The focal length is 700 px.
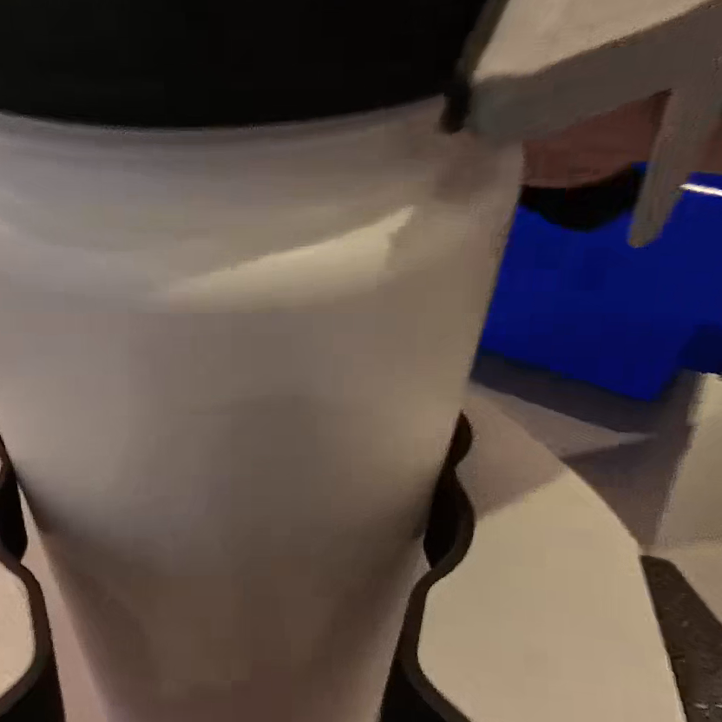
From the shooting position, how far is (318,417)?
7.4cm

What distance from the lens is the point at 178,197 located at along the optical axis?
59 millimetres

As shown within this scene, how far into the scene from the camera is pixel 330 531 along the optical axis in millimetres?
87

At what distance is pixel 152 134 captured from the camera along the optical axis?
5.6 cm

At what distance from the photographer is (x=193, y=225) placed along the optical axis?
6.0 cm

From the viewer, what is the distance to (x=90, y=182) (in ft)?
0.191

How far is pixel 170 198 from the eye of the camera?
5.9 cm

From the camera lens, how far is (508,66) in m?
0.058
